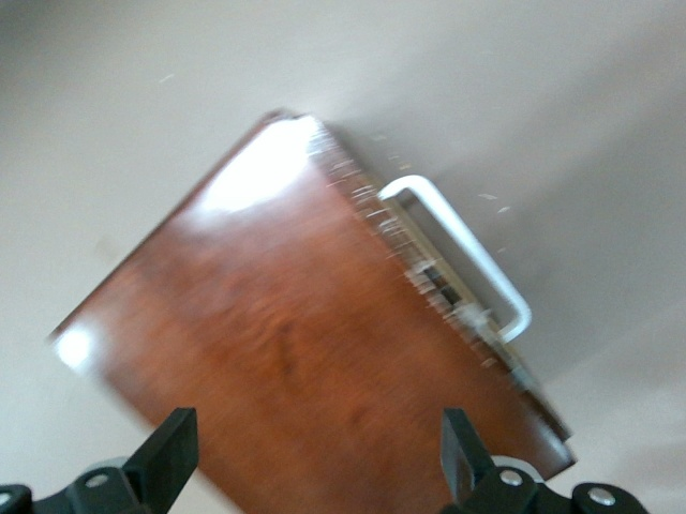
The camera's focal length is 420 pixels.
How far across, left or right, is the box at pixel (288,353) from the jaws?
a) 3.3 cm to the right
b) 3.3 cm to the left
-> b
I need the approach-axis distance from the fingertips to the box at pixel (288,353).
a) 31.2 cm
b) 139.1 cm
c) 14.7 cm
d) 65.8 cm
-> c
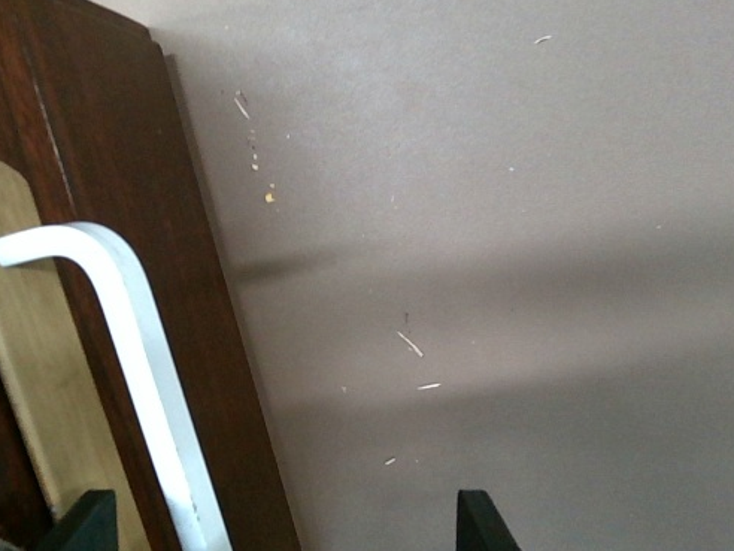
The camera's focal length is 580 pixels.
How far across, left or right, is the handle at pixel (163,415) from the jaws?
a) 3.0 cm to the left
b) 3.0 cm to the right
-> a
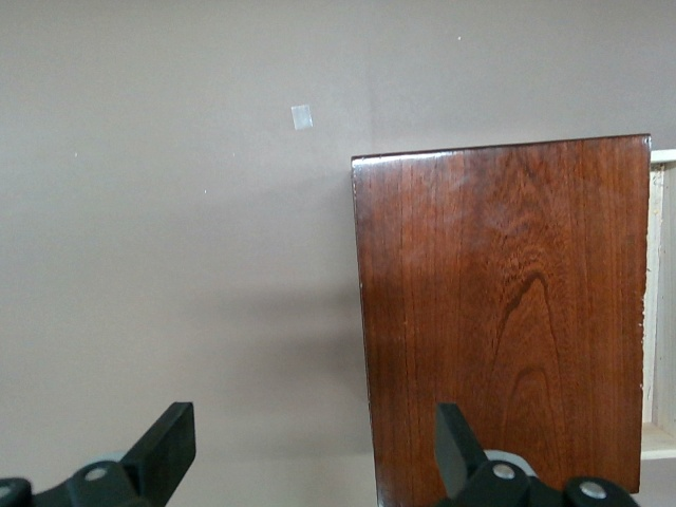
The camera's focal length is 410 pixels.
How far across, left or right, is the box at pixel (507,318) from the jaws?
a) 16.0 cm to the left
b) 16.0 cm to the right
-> b
